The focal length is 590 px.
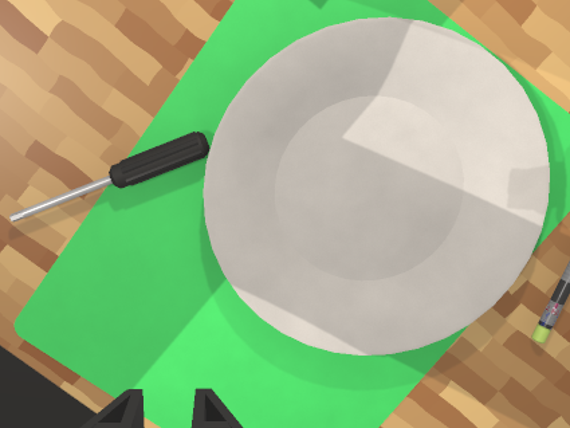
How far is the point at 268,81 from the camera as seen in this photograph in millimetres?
381

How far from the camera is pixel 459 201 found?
42.7 centimetres

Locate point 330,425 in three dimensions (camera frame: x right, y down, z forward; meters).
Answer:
(0.035, 0.163, 0.465)

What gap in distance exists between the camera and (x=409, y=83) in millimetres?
401

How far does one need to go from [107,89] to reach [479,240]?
0.277 meters

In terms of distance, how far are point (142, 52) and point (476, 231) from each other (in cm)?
26.0

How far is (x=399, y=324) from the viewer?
43.1 cm

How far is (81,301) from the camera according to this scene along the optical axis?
427 mm

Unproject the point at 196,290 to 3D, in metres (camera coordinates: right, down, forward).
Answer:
(-0.065, 0.056, 0.432)

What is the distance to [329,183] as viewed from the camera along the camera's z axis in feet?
1.366

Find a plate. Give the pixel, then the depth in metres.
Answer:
(376, 185), 0.420 metres

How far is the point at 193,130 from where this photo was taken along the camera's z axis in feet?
1.328

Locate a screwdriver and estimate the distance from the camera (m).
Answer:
(134,169), 0.390 m

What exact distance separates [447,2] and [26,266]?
0.344 metres

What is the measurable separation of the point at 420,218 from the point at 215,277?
0.151 meters

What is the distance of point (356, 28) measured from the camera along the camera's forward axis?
1.234 ft
